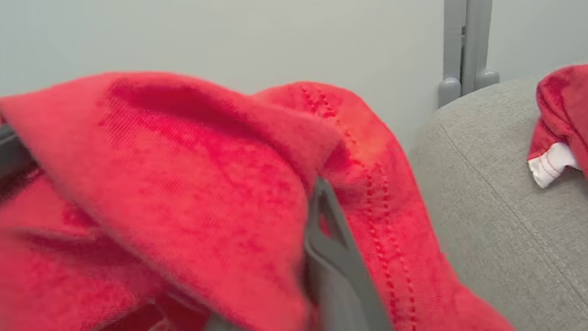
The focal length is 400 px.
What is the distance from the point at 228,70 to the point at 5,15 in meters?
0.355

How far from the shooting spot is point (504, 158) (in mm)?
346

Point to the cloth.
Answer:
(187,186)

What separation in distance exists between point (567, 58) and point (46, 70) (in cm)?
90.3

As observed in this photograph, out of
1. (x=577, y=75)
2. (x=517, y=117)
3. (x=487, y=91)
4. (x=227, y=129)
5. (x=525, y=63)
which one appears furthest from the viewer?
(x=525, y=63)

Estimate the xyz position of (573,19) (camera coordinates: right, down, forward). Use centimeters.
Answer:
(47.5, -24.7, 66.8)

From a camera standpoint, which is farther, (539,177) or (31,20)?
(31,20)

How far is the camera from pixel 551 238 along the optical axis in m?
0.278

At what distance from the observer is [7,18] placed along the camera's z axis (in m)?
0.594

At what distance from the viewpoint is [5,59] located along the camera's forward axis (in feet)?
2.067

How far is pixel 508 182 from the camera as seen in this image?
328 mm

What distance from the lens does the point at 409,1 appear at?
0.633 m

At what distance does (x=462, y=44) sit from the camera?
2.240ft

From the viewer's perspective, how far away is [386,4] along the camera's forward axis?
2.076 ft

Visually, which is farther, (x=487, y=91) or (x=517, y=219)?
(x=487, y=91)

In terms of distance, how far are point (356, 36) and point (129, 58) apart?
37.9 centimetres

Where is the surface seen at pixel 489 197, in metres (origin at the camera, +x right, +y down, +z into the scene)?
(0.162, 0.027, 0.334)

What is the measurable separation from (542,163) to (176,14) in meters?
0.540
